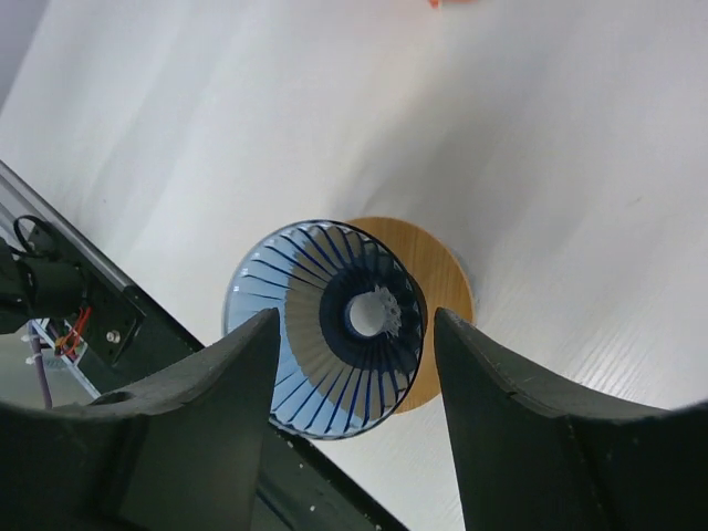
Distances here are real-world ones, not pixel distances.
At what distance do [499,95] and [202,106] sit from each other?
11.65 inches

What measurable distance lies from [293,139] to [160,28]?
223 millimetres

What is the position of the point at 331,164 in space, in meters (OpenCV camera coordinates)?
(-0.025, -0.095, 0.393)

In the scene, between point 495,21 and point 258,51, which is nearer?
point 495,21

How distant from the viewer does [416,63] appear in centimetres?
36.8

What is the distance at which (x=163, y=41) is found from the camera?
1.544 ft

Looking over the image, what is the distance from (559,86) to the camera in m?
0.33

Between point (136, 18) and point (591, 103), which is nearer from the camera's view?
point (591, 103)

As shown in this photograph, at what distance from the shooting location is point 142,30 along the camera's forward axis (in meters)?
0.48

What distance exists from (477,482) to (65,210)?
0.58 metres

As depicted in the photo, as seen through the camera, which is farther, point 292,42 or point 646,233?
point 292,42

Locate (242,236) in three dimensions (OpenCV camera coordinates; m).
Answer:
(-0.114, -0.032, 0.424)

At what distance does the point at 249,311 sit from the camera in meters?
0.21

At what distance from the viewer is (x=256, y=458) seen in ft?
0.38

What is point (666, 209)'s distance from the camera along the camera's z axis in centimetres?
29.9

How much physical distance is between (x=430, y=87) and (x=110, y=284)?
1.295 feet

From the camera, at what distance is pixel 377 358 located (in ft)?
0.78
